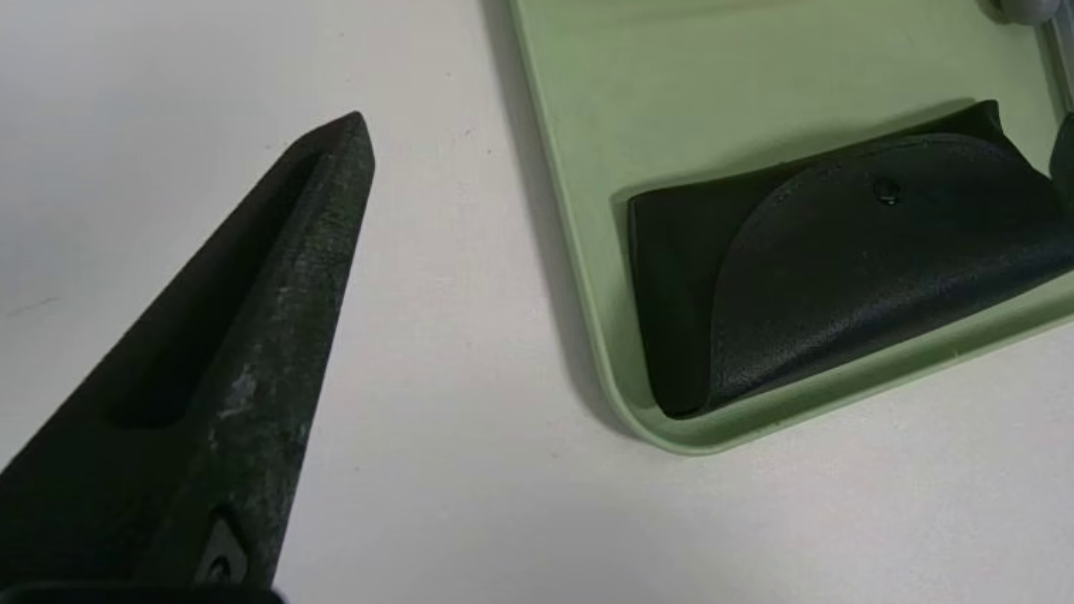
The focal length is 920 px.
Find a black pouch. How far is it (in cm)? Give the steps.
Pixel: (811, 259)
Edge pixels: (810, 159), (877, 350)
Apparent size = √((877 − 810)² + (350 − 159)²) = 202 px
True size ≈ 6.5 cm
Depth = focal length × true size / apparent size = 920 × 6.5 / 202 = 29.6 cm
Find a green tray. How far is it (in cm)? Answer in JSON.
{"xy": [723, 57], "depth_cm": 32.7}
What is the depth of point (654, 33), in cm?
31.9
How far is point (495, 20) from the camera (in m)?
0.301
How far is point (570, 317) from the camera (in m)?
0.297
